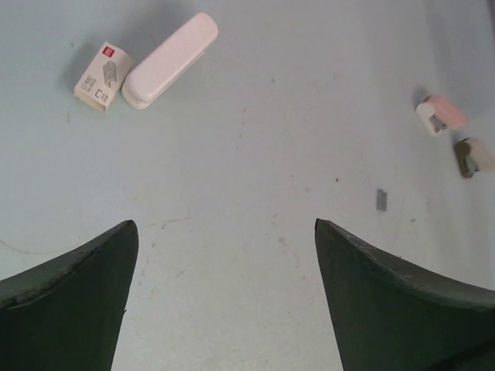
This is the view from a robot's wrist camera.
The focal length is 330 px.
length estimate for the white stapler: 4.3 inches
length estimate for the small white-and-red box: 2.3 inches
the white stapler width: 1.2 inches
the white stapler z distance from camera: 11.5 inches
